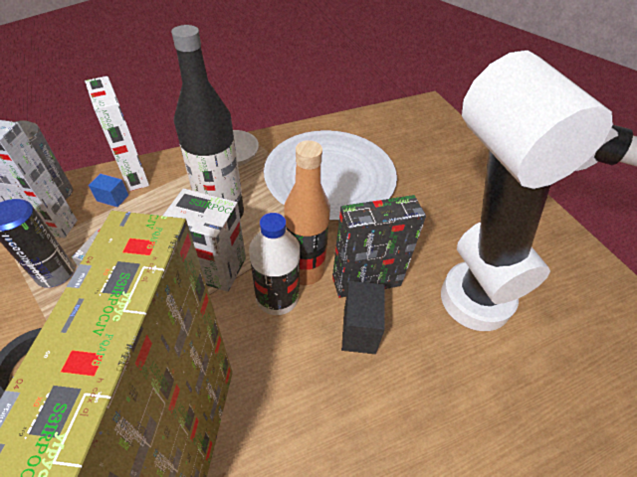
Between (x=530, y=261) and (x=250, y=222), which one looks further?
(x=250, y=222)

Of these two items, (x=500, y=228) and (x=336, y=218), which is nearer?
(x=500, y=228)

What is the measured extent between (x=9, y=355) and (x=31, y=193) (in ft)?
0.720

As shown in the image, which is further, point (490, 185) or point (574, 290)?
point (574, 290)

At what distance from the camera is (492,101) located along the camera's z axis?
1.102 ft

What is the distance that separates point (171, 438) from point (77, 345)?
13.2 centimetres

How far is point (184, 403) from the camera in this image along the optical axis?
13.77 inches

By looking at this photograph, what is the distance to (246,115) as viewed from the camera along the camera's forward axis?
220.6 centimetres

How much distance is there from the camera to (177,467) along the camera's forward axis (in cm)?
35.0

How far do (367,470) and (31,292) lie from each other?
0.517 metres

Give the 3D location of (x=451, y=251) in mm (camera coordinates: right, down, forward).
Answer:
(216, 22, 674)

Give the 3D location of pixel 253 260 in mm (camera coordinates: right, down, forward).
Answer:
(-80, 27, 507)

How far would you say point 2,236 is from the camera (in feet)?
1.655

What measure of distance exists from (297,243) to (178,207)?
0.163 meters

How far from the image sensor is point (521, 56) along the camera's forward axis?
33.9cm

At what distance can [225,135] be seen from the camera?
22.16 inches

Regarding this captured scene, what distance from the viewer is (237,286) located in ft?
2.018
